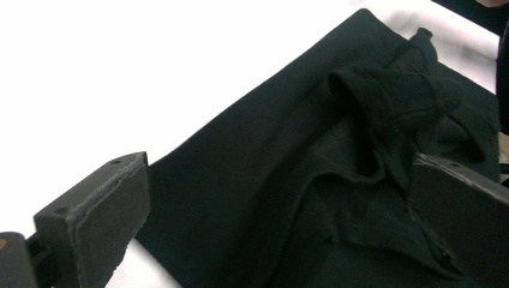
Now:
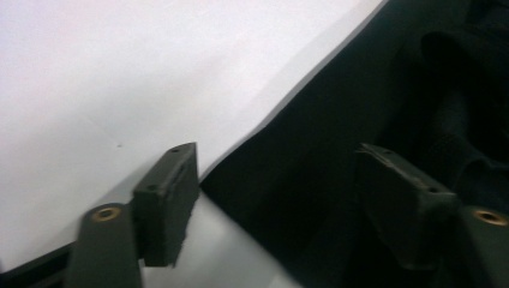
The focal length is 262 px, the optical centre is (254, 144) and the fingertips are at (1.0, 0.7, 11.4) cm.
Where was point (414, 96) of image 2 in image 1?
[323, 125]
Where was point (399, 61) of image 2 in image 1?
[312, 96]
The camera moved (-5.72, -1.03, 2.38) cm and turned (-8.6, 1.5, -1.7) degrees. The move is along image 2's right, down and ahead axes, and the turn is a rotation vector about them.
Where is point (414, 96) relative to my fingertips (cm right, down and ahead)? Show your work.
In image 1: (323, 125)
Lens distortion: small
Without the rotation = (323, 125) rotated by (8.6, -1.5, 1.7) degrees = (318, 87)
Shift in x = 318 - 414 = -96 px
Pixels from centre = 318 - 254 = 64 px
Depth = (focal length * move right - pixels from centre * move ahead) / shift = (262 * (-5.72) - 64 * 2.38) / (-96) = (-1498.64 - 152.32) / (-96) = -1650.96 / (-96) = 17.2 cm
Right of the camera = (x - centre x) * depth / focal length = (414 - 254) * 17.2 / 262 = 10.5 cm
Down from the camera = (y - centre y) * depth / focal length = (96 - 144) * 17.2 / 262 = -3.2 cm
From the fingertips = (right, down, depth) - fingertips = (10.5, -3.2, 17.2) - (1.0, 0.7, 11.4) = (9.5, -3.9, 5.8) cm
Between the fingers? no
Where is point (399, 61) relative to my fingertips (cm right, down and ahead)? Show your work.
In image 1: (312, 96)
Lens distortion: small
Without the rotation = (312, 96) rotated by (8.6, -1.5, 1.7) degrees = (309, 56)
Shift in x = 309 - 399 = -90 px
Pixels from centre = 309 - 254 = 55 px
Depth = (focal length * move right - pixels from centre * move ahead) / shift = (262 * (-5.72) - 55 * 2.38) / (-90) = (-1498.64 - 130.9) / (-90) = -1629.54 / (-90) = 18.1 cm
Right of the camera = (x - centre x) * depth / focal length = (399 - 254) * 18.1 / 262 = 10.0 cm
Down from the camera = (y - centre y) * depth / focal length = (61 - 144) * 18.1 / 262 = -5.7 cm
From the fingertips = (right, down, depth) - fingertips = (10.0, -5.7, 18.1) - (1.0, 0.7, 11.4) = (9.0, -6.4, 6.7) cm
Between the fingers? no
